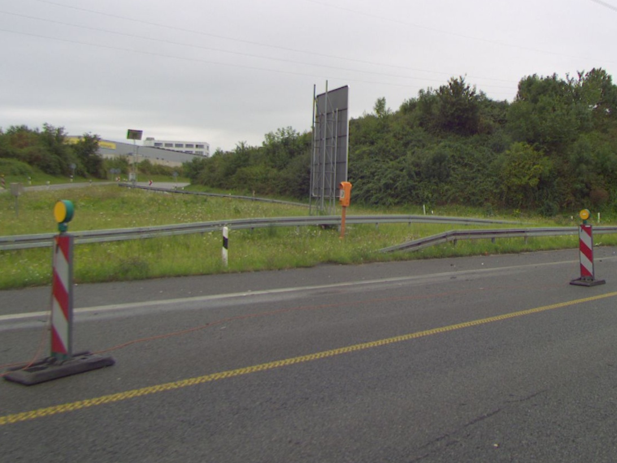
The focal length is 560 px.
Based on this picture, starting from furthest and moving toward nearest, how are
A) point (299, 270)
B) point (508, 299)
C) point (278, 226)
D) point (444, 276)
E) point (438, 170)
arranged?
point (438, 170) → point (278, 226) → point (299, 270) → point (444, 276) → point (508, 299)

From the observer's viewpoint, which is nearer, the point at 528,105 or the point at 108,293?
the point at 108,293

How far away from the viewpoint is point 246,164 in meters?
72.8

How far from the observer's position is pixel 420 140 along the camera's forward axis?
205 feet

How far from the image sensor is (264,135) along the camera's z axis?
73.0 meters

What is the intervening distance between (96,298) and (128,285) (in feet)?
4.54

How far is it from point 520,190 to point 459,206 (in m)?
5.96

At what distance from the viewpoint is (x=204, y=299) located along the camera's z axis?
879 cm

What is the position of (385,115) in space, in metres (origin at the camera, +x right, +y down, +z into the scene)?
(9.42, -13.61, 67.45)

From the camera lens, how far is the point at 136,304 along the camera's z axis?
8.28m

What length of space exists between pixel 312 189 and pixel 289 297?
1453 cm

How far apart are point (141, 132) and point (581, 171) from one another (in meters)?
43.3

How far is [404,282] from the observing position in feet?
35.6

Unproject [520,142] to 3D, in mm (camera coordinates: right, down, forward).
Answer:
(20554, -8259, 52657)

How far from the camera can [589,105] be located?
62662 millimetres

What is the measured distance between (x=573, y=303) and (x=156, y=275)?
314 inches

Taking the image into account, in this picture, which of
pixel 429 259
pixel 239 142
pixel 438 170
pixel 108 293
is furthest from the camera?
pixel 239 142

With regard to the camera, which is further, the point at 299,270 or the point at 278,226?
the point at 278,226

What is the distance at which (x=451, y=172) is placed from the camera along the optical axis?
182 ft

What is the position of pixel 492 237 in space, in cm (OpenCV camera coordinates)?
(655, 20, 1953)

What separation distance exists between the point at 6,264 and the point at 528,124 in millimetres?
53213

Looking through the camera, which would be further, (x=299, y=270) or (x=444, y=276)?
(x=299, y=270)

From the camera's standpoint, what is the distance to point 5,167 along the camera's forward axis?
75804 mm
